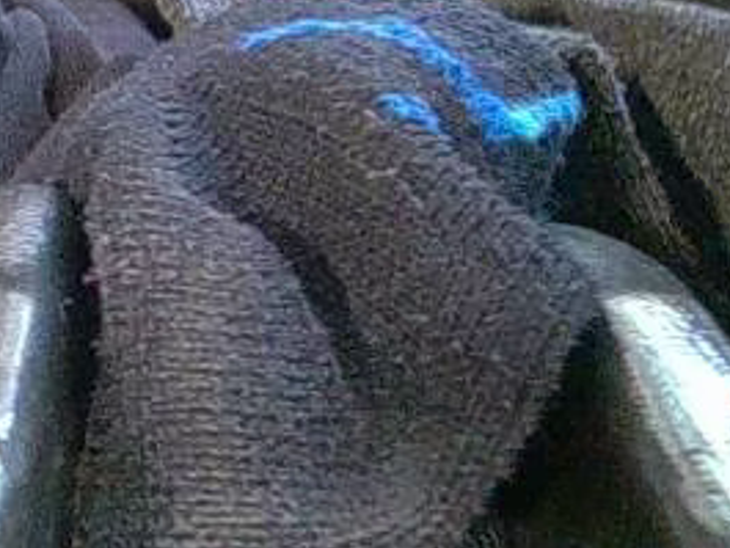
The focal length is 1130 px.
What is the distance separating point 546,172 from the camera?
0.091m

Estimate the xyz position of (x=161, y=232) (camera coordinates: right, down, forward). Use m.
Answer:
(-0.014, -0.003, 0.075)

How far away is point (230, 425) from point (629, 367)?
0.078 feet

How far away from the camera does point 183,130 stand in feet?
0.269

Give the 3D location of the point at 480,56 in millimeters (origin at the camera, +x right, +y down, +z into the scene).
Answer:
(9, -17, 90)

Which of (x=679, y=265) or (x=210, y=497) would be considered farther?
(x=679, y=265)

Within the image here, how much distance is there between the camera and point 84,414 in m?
0.071

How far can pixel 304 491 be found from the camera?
69 millimetres

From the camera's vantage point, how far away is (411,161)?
0.243ft

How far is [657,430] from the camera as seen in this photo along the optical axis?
6.7 centimetres

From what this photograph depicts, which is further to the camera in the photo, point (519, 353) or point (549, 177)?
point (549, 177)

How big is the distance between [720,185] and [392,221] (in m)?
0.037

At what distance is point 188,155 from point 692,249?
45 mm

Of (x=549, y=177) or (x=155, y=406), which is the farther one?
(x=549, y=177)

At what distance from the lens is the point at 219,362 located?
0.229ft

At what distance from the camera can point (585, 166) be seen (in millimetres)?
104

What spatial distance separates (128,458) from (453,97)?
3.5 cm

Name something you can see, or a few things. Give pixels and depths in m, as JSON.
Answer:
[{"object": "dark sock", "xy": [326, 276], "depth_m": 0.075}]
